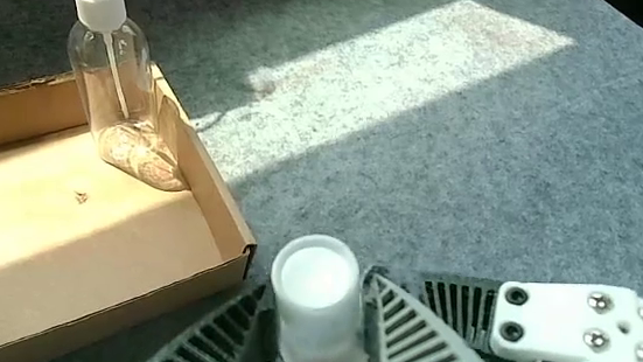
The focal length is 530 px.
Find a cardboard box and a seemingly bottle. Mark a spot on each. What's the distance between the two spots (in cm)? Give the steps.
Cardboard box: at (51, 252), depth ≈ 29.6 cm
Seemingly bottle: at (109, 48), depth ≈ 26.3 cm
Difference across the image ≈ 11.3 cm
Depth difference = 29.6 − 26.3 = 3.3 cm
Total distance = √(difference across the image² + depth difference²) = √(11.3² + 3.3²) = 11.8 cm
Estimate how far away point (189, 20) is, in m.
0.41
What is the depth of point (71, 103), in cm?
32.7
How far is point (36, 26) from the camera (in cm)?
38.2
